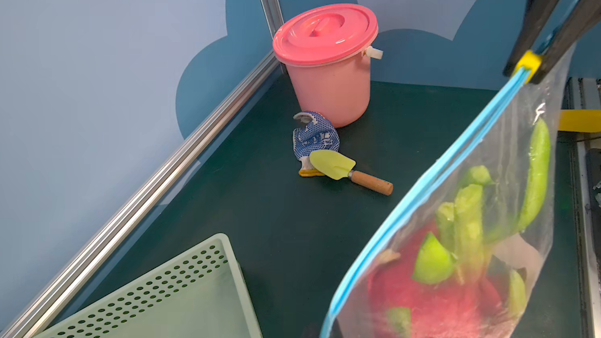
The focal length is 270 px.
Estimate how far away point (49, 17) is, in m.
0.378
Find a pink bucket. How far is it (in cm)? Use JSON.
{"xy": [323, 41], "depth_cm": 50.3}
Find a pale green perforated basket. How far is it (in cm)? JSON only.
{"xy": [170, 336], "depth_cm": 40.4}
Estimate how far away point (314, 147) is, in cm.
57.4
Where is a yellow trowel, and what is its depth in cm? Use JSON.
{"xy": [328, 161], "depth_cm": 53.6}
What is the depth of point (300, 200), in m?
0.520
